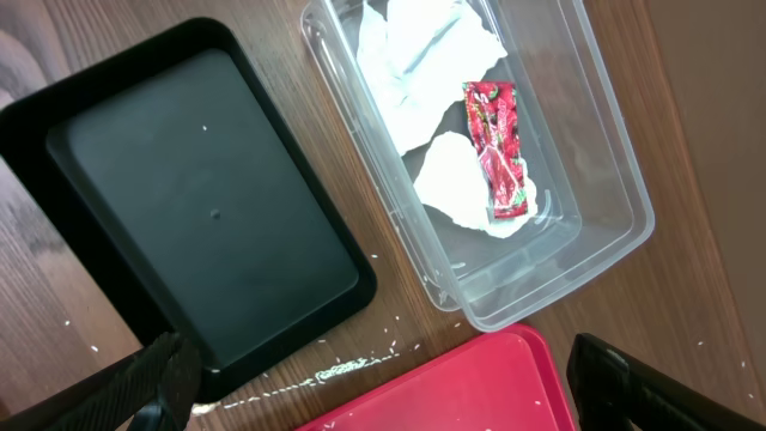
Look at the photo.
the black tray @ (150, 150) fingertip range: 32 cm.
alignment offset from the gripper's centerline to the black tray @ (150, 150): 20 cm to the left; 2 cm down.
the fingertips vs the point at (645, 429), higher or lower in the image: Higher.
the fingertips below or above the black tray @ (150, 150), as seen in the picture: Below.
